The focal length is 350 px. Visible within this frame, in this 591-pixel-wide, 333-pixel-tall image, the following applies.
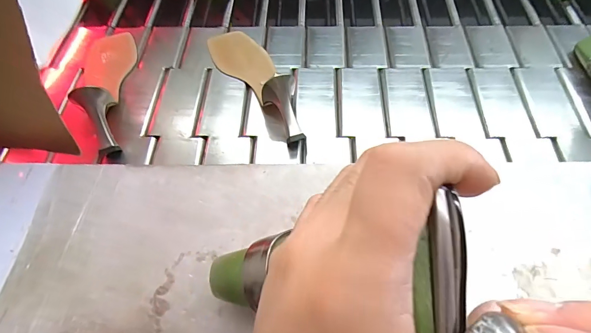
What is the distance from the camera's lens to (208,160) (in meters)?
0.444

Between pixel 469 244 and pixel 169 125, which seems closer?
pixel 469 244

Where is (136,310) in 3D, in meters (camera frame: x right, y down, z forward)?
(-0.134, 0.122, 0.298)

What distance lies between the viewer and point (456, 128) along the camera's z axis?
463 mm

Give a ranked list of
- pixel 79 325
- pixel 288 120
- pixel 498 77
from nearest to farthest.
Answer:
pixel 79 325
pixel 288 120
pixel 498 77

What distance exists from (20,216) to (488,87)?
23.10 inches

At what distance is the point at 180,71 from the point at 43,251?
0.304m

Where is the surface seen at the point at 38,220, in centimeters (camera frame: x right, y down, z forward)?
(-25.2, 5.3, 34.6)

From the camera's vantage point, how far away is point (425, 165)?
0.336 feet

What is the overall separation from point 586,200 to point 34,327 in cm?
51.9

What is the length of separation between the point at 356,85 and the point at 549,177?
0.258m

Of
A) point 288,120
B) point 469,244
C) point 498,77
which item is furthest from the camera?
point 498,77

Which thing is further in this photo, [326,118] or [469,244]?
[326,118]

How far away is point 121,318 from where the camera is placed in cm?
29.6

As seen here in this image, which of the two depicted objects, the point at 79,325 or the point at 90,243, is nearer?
the point at 79,325

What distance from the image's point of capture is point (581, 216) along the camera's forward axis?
339 mm

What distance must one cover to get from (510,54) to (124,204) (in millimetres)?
562

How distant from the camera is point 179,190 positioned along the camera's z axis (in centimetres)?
36.1

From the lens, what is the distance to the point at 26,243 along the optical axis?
1.093 feet

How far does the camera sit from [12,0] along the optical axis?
280mm

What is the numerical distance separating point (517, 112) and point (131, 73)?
54.9 cm

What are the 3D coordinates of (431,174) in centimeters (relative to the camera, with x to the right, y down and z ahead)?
(4.0, 0.2, 10.2)

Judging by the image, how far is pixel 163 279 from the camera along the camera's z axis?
1.028 ft
